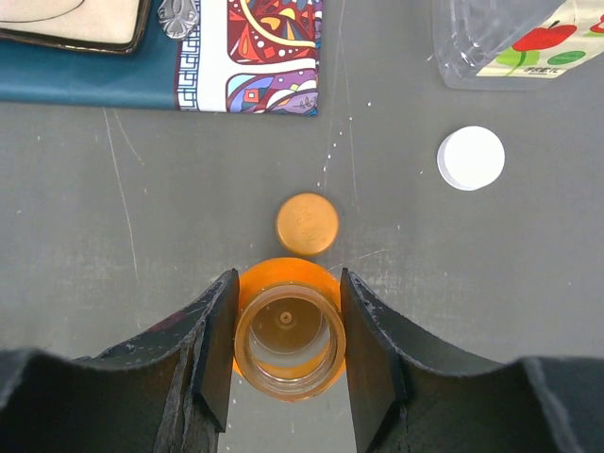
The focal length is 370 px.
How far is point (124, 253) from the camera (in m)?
0.236
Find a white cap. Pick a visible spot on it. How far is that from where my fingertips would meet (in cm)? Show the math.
Where the fingertips would meet: pixel (292, 279), depth ≈ 14.9 cm
White cap: pixel (471, 157), depth ≈ 23.6 cm
Forward = object depth - fingertip depth = 23.6 - 14.9 = 8.7 cm
Right of the fingertips ≈ 11.2 cm
Down from the fingertips ≈ -6.7 cm
Total distance = sqrt(forward^2 + right^2 + down^2) = sqrt(8.7^2 + 11.2^2 + (-6.7)^2) = 15.7 cm
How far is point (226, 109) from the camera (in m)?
0.235
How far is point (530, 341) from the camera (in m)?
0.241
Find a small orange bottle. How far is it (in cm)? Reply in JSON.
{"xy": [288, 343], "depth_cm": 15.1}
